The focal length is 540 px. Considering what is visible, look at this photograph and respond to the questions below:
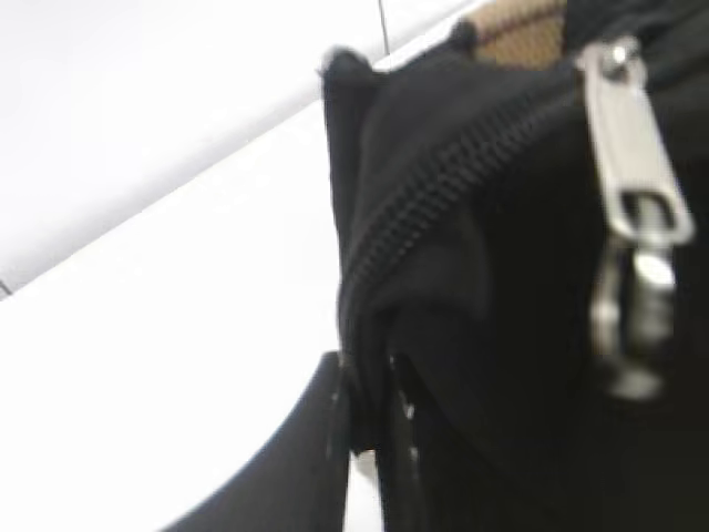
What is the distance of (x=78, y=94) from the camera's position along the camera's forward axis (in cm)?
38.1

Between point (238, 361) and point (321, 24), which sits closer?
point (238, 361)

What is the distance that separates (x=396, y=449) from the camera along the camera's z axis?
0.266 feet

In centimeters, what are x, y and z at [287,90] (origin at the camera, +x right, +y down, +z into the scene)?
(-6.5, -14.8, 50.2)

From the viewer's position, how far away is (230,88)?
0.462 meters

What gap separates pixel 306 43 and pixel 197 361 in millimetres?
330

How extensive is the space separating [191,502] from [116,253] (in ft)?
0.598

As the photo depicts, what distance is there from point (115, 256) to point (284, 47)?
0.799 feet

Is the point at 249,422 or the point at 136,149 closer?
the point at 249,422

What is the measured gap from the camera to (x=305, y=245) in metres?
0.332

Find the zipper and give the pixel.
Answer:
(443, 188)

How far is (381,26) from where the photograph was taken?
21.55 inches

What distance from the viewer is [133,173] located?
42.9 centimetres

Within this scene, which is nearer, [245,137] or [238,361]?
[238,361]

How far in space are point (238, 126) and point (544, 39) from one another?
381 mm

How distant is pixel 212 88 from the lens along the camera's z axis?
1.474 ft

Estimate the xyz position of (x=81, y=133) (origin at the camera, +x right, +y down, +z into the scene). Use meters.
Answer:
(-0.198, -0.084, 0.393)

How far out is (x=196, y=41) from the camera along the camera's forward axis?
1.393 feet
